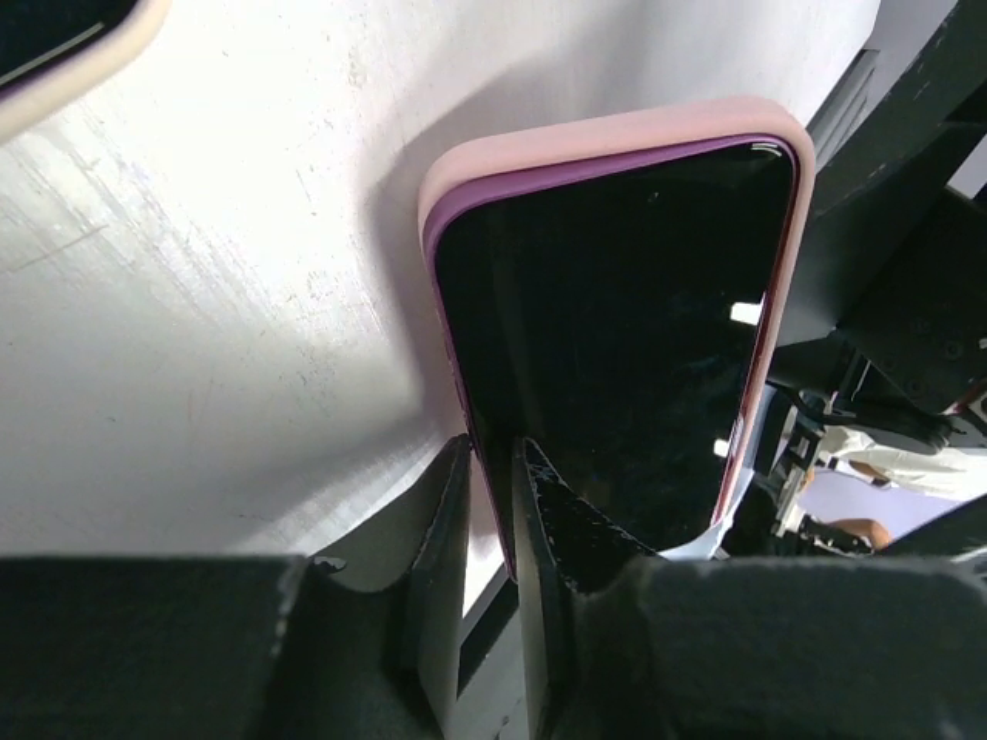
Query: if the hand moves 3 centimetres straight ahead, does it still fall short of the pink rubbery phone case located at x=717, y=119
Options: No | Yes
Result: No
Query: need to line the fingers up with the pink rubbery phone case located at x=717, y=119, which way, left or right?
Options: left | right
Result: right
